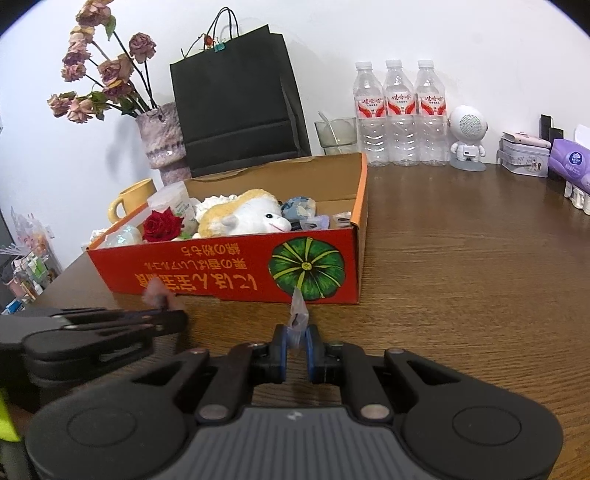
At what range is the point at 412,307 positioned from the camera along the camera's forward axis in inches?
8.04

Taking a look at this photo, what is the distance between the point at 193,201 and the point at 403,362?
384 mm

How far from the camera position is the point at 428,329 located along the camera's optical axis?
183 millimetres

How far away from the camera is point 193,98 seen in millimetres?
472

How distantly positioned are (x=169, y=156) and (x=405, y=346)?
62.6cm

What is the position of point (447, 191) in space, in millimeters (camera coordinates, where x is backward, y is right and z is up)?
(-378, 237, 118)

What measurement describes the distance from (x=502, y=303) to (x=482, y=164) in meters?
0.425

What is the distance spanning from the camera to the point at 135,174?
75.5cm

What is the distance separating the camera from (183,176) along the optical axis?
61.0 centimetres

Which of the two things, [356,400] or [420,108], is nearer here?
[356,400]

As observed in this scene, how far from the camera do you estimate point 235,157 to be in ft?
1.739

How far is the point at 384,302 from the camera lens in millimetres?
216

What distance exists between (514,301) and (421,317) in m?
0.091

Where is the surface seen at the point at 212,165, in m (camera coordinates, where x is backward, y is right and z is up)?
(-0.551, -0.187, 0.218)

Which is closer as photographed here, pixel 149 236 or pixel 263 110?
pixel 149 236

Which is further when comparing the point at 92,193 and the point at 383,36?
the point at 92,193

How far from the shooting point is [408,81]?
0.421m
